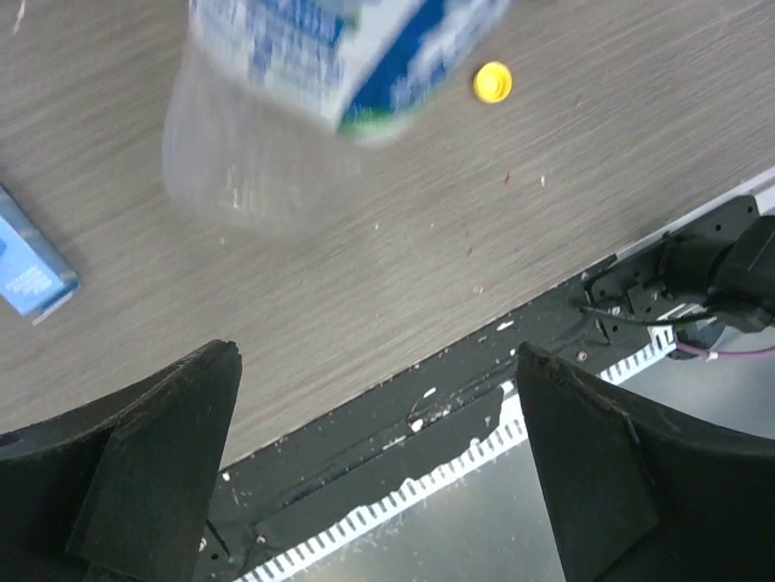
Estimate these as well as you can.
Left or right of the gripper: the small blue box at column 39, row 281?

Left

Lateral shift needed to align the end effector with the bottle?

0.9 inches to the left

Please report the distance between the lens and the bottle.

4.9 inches

Tool tip moves 10 inches along its heading. Still short of the small blue box afterwards? Write 1 for yes and 0 for no.

0

